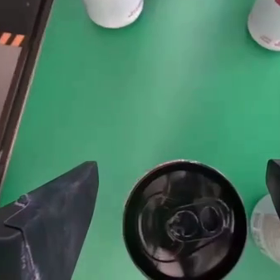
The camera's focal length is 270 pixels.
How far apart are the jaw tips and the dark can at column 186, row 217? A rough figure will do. ~20 mm.
